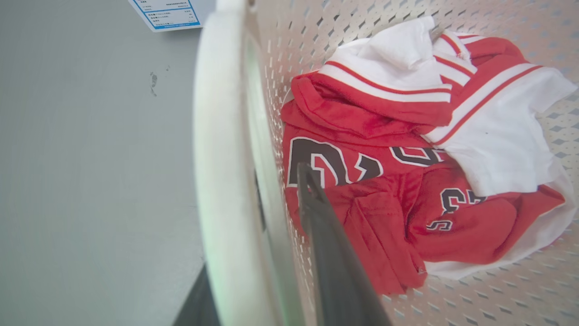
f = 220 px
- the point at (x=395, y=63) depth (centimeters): 19.0
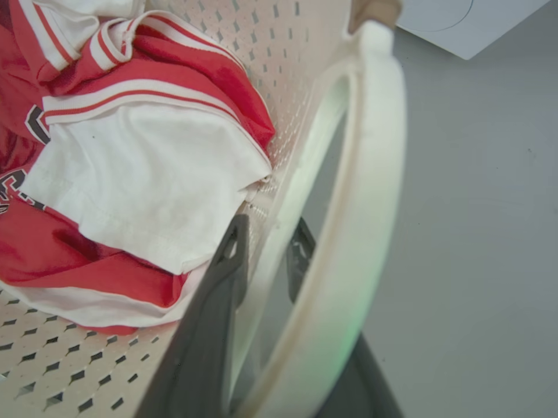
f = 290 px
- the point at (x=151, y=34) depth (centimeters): 21.9
